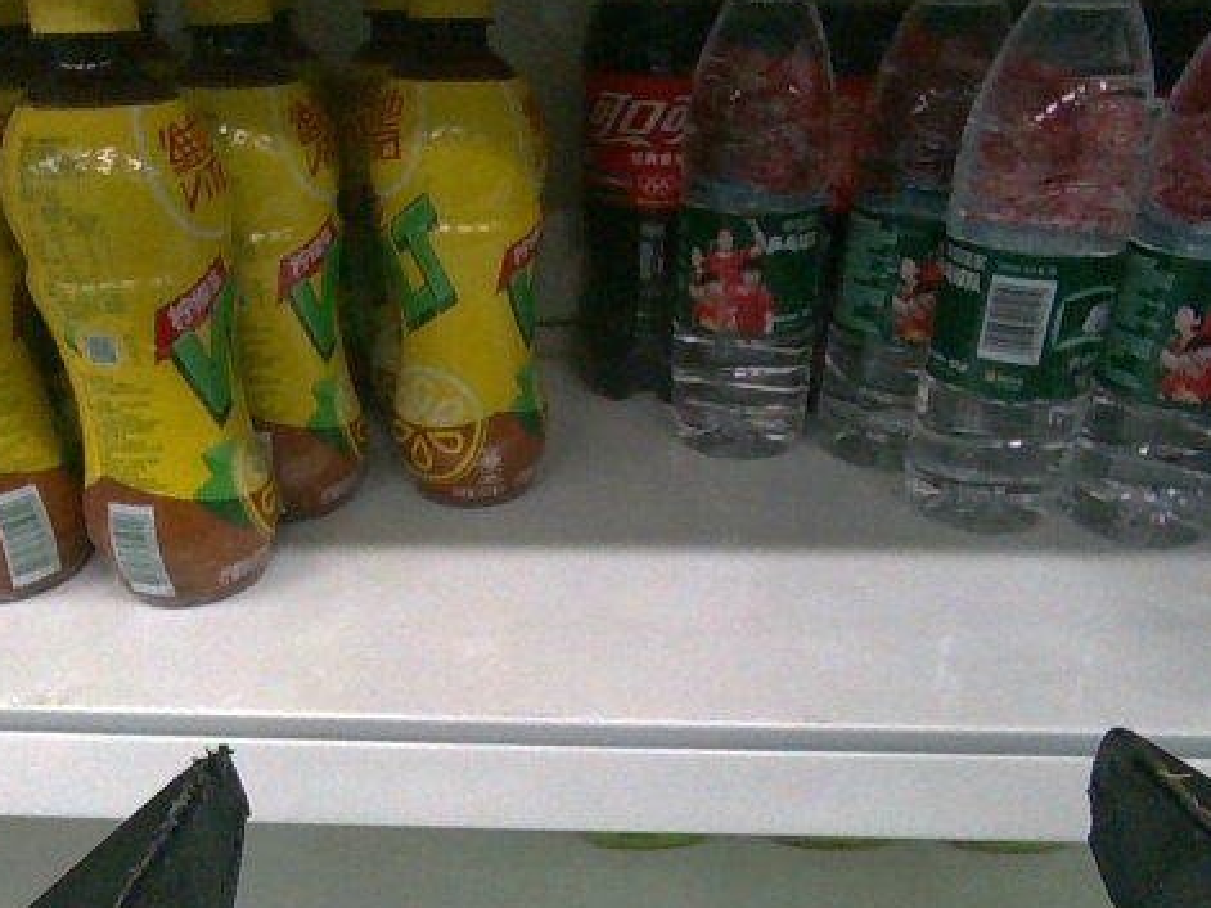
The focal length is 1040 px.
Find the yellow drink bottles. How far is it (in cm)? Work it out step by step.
Location: (137, 286)
Opposite edges: (38, 308), (230, 259)
Apparent span = √((230 - 38)² + (308 - 259)²) = 198 px
Real span ≈ 6.0 cm
Depth = focal length × real span / apparent span = 1040 × 6.0 / 198 = 31.5 cm
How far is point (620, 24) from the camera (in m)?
0.46
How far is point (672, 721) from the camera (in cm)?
32.5
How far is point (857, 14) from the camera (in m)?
0.43
